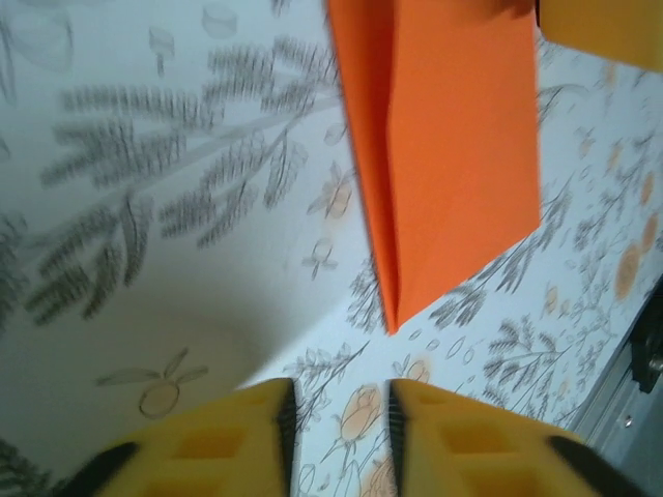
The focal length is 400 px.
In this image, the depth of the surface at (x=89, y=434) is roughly 81mm.
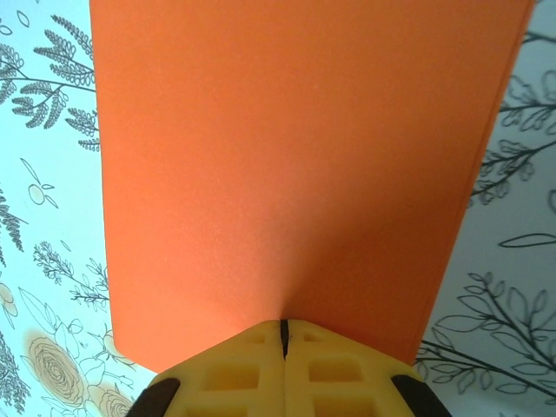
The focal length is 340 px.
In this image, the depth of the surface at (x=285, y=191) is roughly 77mm.
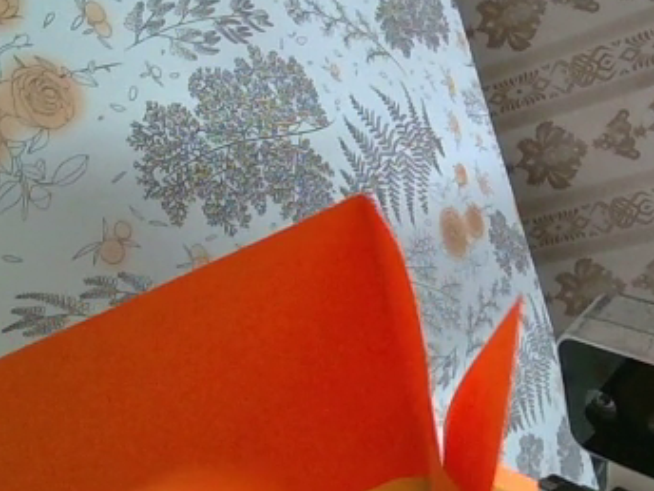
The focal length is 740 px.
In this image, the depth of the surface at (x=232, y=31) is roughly 412mm.
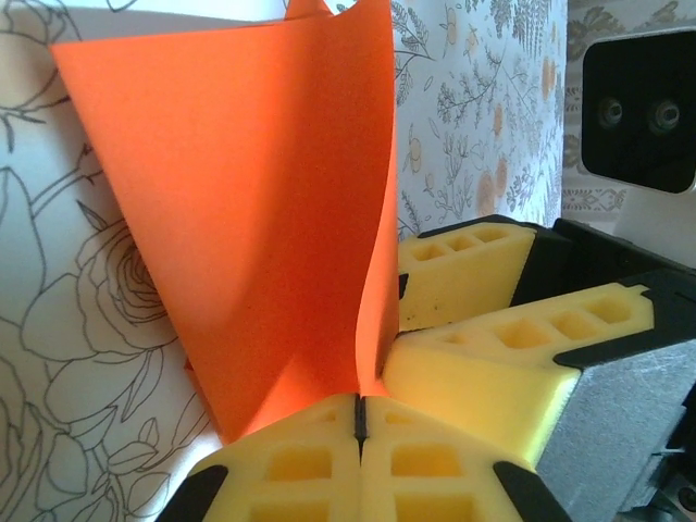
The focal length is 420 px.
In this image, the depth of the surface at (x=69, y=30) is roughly 64mm.
